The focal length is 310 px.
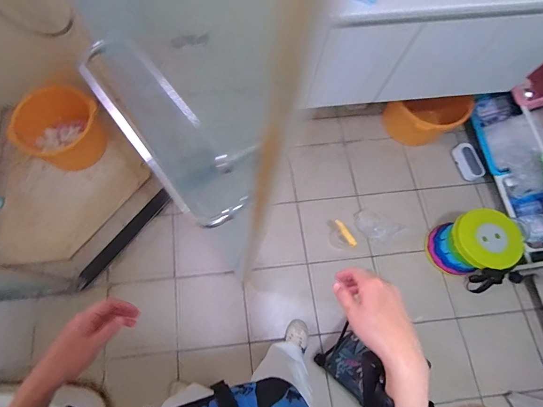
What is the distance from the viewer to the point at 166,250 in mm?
1424

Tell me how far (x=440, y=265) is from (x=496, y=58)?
86.1 cm

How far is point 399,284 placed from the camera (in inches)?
58.76

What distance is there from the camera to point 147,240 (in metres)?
1.424

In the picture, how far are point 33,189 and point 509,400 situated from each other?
2.338 m

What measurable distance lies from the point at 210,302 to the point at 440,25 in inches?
51.45

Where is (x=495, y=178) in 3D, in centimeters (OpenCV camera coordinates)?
(106.0, -11.7, 158.4)

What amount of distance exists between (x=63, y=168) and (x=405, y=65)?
1.530 meters

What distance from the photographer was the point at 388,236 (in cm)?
152.0

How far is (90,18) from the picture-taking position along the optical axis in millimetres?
1266

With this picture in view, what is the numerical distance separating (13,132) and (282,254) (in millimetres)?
1409

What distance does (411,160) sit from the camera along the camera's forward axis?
1710mm

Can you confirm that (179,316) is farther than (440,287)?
No

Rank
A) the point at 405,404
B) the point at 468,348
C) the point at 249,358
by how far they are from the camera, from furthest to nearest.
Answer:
the point at 468,348 → the point at 249,358 → the point at 405,404

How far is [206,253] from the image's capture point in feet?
4.737

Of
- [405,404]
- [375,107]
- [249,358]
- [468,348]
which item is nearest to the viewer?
[405,404]

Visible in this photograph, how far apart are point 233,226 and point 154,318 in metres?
0.541

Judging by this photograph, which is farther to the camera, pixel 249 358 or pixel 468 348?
pixel 468 348

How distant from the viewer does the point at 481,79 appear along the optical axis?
4.088 ft

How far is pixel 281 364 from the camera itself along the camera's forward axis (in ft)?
3.178

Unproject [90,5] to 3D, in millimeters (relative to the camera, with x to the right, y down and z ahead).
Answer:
(-775, -841, 1251)

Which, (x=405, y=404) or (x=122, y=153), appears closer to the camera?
(x=405, y=404)

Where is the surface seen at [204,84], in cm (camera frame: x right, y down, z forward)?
(-36.6, -64.1, 164.1)
